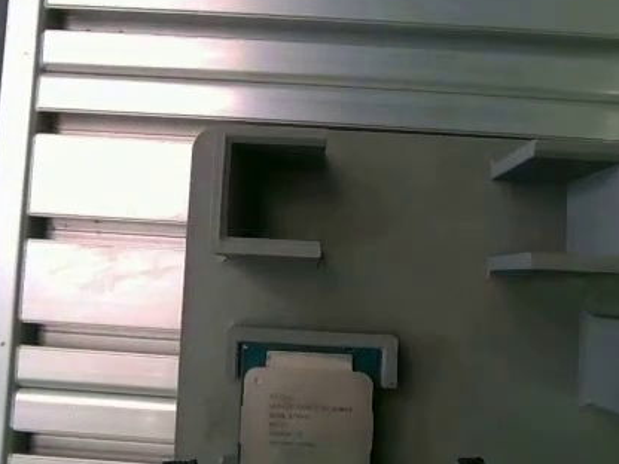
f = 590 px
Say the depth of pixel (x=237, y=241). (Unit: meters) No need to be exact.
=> Approx. 0.17 meters.
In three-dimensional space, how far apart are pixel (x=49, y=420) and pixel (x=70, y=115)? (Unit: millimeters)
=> Approx. 114 millimeters.
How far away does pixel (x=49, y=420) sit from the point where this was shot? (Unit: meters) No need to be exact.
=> Approx. 0.21 meters.
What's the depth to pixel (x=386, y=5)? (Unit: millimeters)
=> Approx. 222 millimeters.
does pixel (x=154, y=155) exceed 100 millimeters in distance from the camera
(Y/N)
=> Y.
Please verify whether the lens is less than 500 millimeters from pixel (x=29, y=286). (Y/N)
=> Y.
